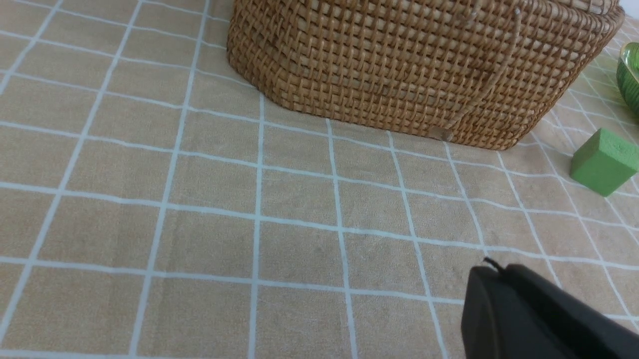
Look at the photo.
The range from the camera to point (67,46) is 29 centimeters.
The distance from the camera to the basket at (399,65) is 28 centimeters.
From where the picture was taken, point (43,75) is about 27 centimeters away.
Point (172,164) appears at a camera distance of 25 centimeters.
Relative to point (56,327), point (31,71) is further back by 9 centimeters.
